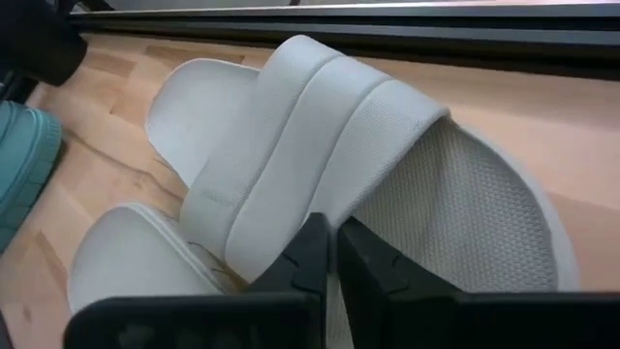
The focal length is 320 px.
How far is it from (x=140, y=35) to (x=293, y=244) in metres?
0.402

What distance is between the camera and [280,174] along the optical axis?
0.422ft

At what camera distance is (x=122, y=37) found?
0.406m

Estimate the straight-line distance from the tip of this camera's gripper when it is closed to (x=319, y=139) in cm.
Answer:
3.4

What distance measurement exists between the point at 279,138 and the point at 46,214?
0.314 m

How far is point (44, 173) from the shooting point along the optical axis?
335mm

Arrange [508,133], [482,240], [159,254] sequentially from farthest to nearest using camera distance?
[159,254]
[508,133]
[482,240]

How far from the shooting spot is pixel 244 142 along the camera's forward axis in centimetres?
14.0

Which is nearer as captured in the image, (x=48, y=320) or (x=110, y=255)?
(x=110, y=255)

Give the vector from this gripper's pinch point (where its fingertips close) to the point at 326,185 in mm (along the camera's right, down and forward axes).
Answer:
(-4, -14, 3)

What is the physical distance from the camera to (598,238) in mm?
109

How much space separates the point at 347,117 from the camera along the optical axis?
115mm

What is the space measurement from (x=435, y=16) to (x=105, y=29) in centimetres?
45.7

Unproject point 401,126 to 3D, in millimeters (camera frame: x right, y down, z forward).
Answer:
(31, -15, 105)

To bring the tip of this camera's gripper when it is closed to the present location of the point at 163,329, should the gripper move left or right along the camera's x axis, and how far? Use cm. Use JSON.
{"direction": "left", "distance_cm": 2.7}

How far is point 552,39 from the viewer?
0.425ft

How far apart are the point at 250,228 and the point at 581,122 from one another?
139 mm

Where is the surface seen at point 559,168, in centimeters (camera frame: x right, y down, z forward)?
(9.8, -0.2, 12.2)

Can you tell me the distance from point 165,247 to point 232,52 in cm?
16.9

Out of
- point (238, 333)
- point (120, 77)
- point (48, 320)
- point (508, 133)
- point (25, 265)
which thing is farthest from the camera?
point (120, 77)

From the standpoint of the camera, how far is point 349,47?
200 millimetres

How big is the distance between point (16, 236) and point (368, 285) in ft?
1.354

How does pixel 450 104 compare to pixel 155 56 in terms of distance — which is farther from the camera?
pixel 155 56

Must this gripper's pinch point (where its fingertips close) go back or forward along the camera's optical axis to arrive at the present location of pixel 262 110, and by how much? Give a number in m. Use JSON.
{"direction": "forward", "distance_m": 0.031}

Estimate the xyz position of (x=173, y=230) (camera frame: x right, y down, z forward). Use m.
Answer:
(-0.078, 0.033, 0.182)

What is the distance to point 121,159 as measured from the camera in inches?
11.28

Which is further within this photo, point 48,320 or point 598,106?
point 48,320
